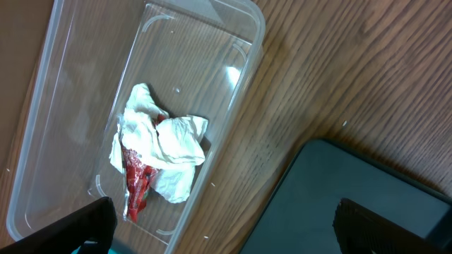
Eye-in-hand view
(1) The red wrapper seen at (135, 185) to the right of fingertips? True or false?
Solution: false
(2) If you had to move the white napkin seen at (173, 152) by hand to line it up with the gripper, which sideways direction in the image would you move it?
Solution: right
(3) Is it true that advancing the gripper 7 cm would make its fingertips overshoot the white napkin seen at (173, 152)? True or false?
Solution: false
